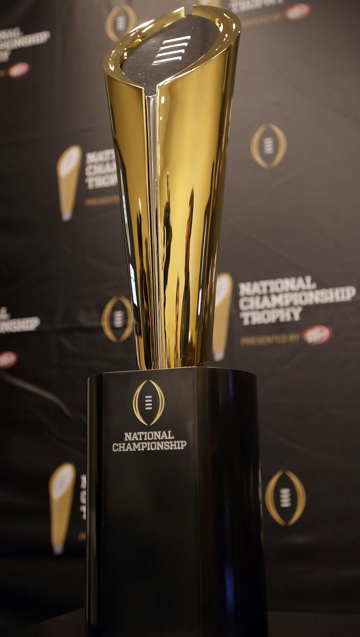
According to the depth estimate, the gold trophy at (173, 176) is 1.5 metres from the camera.
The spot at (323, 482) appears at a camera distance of 2.3 metres.
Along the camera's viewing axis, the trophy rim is 1.6 metres out.
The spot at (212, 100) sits 1.5 metres from the camera.
